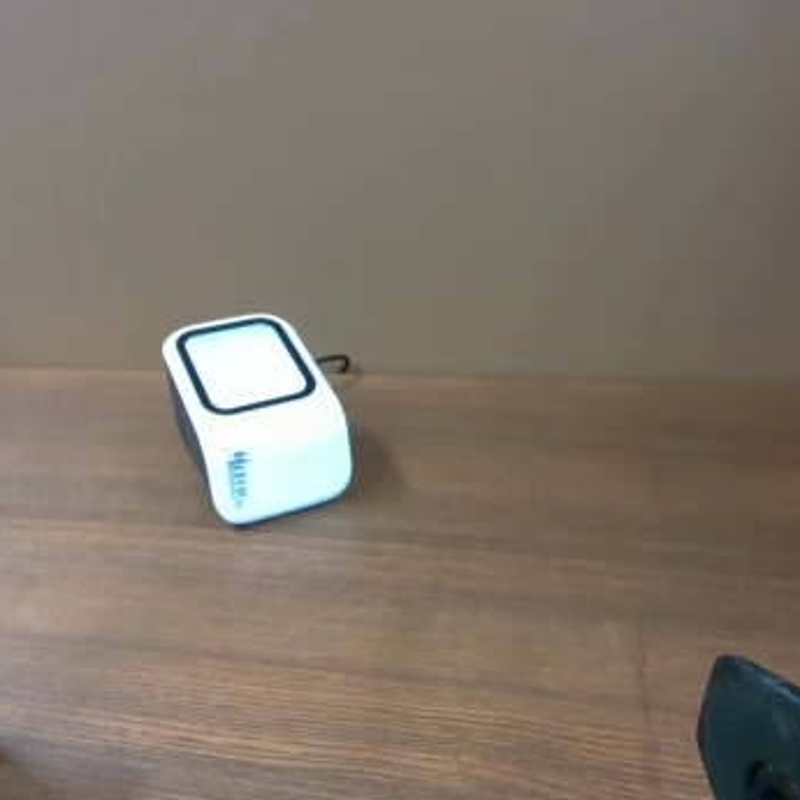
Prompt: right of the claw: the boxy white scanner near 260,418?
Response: no

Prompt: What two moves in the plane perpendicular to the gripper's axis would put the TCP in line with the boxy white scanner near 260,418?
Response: left by 47 millimetres, then down by 113 millimetres

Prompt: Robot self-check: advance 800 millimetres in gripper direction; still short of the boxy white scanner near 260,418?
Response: no

